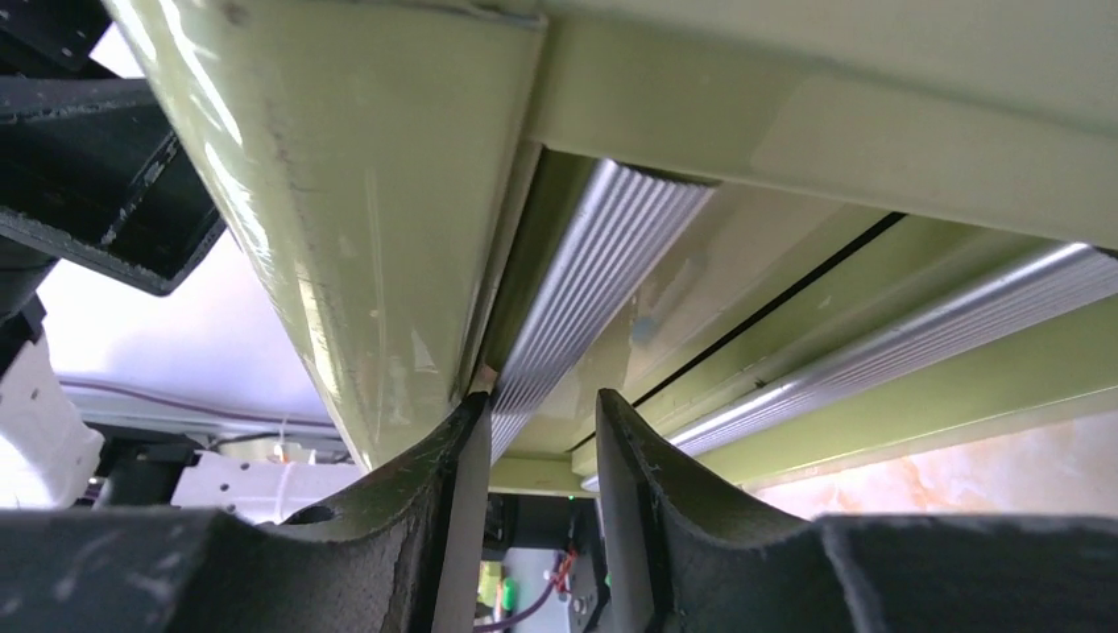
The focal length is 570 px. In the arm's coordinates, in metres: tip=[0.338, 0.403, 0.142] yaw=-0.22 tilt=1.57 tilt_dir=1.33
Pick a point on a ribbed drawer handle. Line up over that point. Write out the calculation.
Ribbed drawer handle: pixel (595, 277)
Where the gripper would land: (936, 455)
Offset right in the image ~ 0.063 m, ignoring height (the point only appears left of the landing spot because of the viewpoint)
Offset up in the image ~ -0.019 m, ignoring height (the point only appears above the landing spot because of the viewpoint)
Image right, in the arm's axes = (cos(yaw), sin(yaw)) = (cos(-0.22), sin(-0.22)) = (0.976, -0.218)
Image up, in the arm's axes = (-sin(yaw), cos(yaw)) = (0.218, 0.976)
Move = offset right * image right + offset up * image up = 0.063 * (0.976, -0.218) + (-0.019) * (0.218, 0.976) = (0.057, -0.032) m
Goal = tip + move = (0.338, 0.403) + (0.057, -0.032) = (0.395, 0.371) m
Distance to move = sqrt(0.057**2 + (-0.032)**2) = 0.065 m
Already lined up (within 0.02 m)? 0.065 >= 0.02, so no
